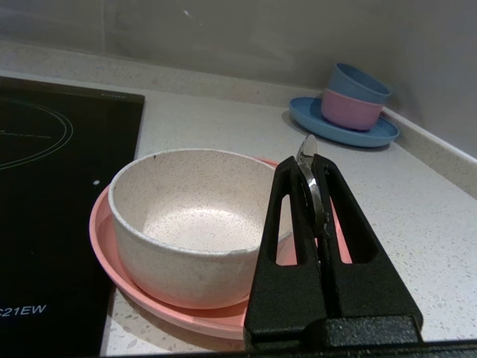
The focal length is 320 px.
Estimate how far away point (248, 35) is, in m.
0.59
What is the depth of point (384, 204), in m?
0.38
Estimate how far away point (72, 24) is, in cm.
50.5
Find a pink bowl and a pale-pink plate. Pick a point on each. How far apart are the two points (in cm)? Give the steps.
Pink bowl: pixel (352, 113), depth ≈ 58.5 cm
Pale-pink plate: pixel (180, 316), depth ≈ 15.4 cm
Offset in the image plane ≈ 25.3 cm
Depth offset = 58.5 - 15.4 = 43.1 cm
Distance = √(offset in the image plane² + depth offset²) = √(25.3² + 43.1²) = 50.0 cm
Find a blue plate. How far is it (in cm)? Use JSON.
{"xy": [365, 142], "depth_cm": 53.3}
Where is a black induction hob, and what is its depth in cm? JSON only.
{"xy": [54, 132], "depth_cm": 34.3}
